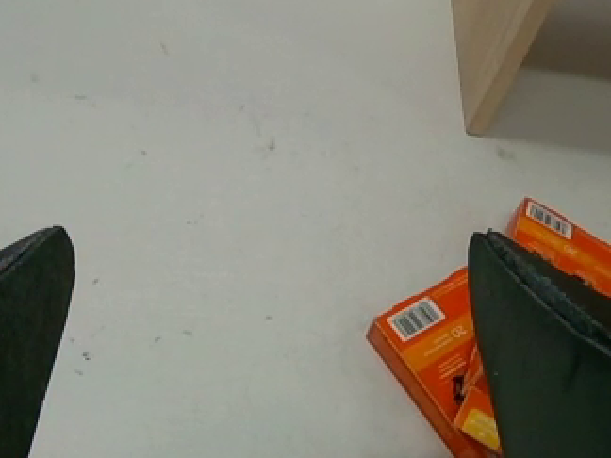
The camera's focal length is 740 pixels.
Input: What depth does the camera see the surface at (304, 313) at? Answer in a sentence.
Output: From the lens, the surface at (304, 313) is about 48.8 cm away.
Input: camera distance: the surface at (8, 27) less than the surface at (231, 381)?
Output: no
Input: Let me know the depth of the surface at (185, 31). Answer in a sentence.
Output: From the viewpoint of this photo, the surface at (185, 31) is 62.1 cm away.
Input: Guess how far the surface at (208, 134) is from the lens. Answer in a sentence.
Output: From the lens, the surface at (208, 134) is about 56.0 cm away.
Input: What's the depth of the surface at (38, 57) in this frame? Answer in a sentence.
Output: The picture puts the surface at (38, 57) at a depth of 57.5 cm.
